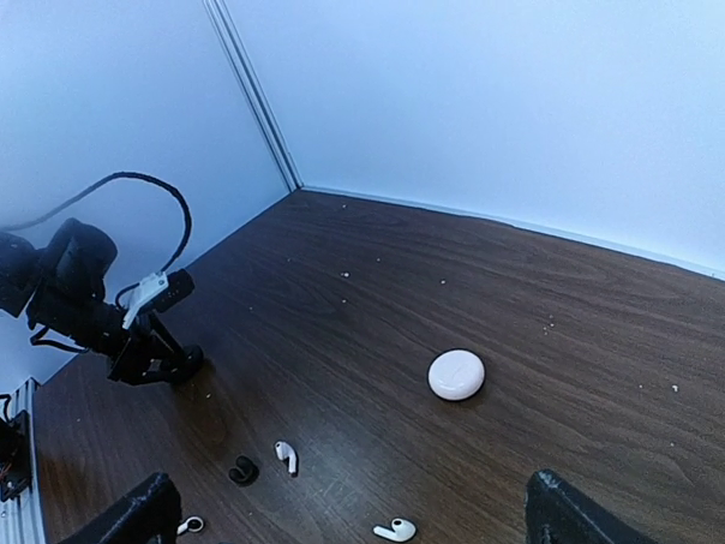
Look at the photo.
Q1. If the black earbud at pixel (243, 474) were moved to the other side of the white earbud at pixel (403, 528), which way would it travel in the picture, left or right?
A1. right

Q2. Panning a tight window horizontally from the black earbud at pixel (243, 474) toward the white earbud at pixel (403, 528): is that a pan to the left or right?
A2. right

